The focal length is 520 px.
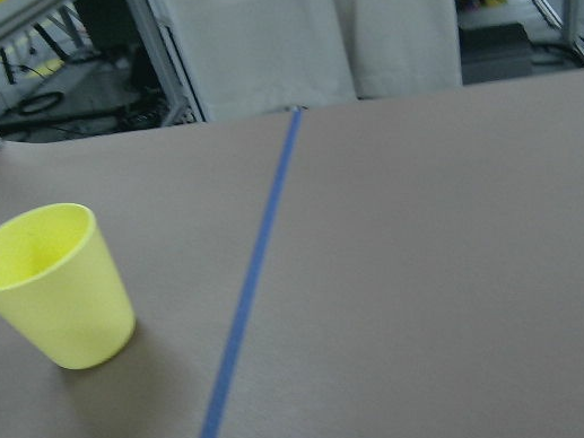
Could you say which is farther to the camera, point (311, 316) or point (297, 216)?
point (297, 216)

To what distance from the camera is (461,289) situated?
30.3 centimetres

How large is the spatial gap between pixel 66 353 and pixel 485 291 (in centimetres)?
25.2

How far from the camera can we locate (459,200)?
0.358m

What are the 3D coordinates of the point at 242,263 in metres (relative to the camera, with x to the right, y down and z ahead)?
(-0.035, 0.031, 0.371)

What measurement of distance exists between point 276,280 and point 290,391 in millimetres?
84

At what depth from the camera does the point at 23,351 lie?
35.6 cm

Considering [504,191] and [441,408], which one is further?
[504,191]

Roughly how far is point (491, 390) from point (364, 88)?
0.488 meters

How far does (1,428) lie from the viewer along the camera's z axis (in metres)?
0.313

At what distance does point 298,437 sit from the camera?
10.41 inches

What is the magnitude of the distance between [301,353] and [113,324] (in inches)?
4.77

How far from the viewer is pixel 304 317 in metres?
0.320

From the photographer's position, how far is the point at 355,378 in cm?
27.8

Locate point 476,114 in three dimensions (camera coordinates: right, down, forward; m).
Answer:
(0.151, -0.086, 0.427)

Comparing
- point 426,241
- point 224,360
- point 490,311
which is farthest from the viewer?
point 426,241

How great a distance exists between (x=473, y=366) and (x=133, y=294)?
0.762 ft

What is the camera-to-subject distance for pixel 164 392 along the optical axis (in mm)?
304

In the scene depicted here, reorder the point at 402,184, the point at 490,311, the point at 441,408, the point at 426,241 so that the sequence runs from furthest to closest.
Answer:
the point at 402,184
the point at 426,241
the point at 490,311
the point at 441,408

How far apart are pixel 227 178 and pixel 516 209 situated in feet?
0.771

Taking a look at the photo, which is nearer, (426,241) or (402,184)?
(426,241)

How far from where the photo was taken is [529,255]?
1.012 feet

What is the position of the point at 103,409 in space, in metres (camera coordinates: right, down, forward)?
(-0.109, 0.110, 0.305)
